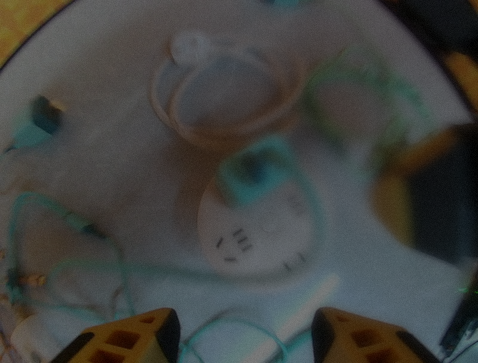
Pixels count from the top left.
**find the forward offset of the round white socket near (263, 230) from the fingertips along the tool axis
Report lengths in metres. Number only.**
0.082

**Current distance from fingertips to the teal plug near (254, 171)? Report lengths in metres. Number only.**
0.067

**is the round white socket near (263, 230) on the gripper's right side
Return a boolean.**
true

